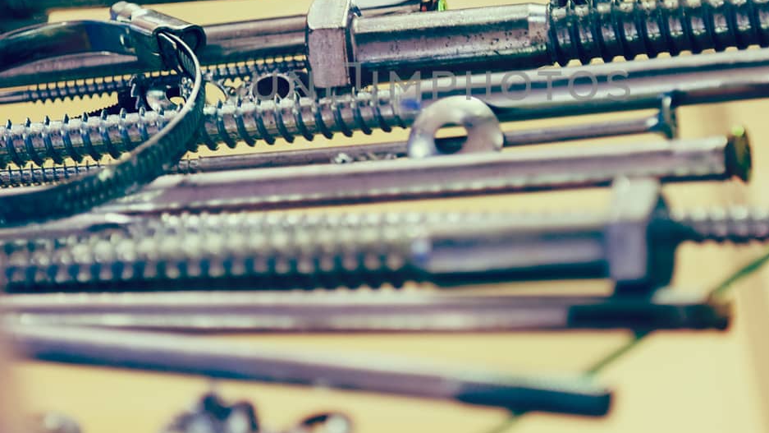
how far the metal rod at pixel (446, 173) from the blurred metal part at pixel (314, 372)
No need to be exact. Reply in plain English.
Around 0.03 meters, point to point.
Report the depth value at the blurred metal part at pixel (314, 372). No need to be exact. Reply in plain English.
About 0.30 meters.
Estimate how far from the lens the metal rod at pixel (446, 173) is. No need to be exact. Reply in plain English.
Close to 0.32 meters.
